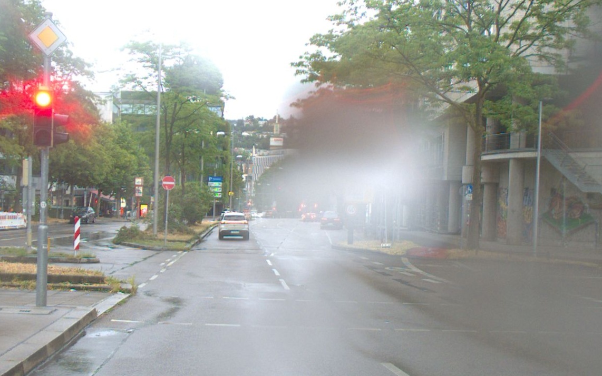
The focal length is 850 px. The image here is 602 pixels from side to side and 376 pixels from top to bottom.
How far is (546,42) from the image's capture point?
38690mm

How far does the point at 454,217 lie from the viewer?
2660 inches

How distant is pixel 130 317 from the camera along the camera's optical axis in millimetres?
12788

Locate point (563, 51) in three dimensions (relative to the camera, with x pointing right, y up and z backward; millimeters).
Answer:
(13051, 6465, -43474)

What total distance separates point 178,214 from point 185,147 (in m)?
9.61

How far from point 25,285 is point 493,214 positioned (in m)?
41.4

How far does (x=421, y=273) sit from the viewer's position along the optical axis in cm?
2631

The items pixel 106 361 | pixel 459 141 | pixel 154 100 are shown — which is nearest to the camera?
pixel 106 361

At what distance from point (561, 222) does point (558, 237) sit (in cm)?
77

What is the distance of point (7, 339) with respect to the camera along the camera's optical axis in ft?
30.2

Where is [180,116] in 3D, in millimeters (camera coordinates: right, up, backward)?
(-8301, 4678, -58199)

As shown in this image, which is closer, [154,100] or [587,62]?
[587,62]

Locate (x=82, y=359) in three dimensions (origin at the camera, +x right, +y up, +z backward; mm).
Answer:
(-2379, -1782, -9100)

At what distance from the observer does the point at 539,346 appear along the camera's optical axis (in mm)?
11005

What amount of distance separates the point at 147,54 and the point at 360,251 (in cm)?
1726

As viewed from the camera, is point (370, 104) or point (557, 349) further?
point (370, 104)

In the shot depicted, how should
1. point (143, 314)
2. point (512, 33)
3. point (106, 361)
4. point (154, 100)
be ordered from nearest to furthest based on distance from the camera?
1. point (106, 361)
2. point (143, 314)
3. point (512, 33)
4. point (154, 100)

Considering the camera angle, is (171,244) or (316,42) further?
(316,42)

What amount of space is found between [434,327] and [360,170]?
97.3 ft

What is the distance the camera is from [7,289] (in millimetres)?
15775

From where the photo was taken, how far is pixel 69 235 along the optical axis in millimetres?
27044

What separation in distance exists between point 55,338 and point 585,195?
38.4 meters

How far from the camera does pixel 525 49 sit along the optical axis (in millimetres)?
35716
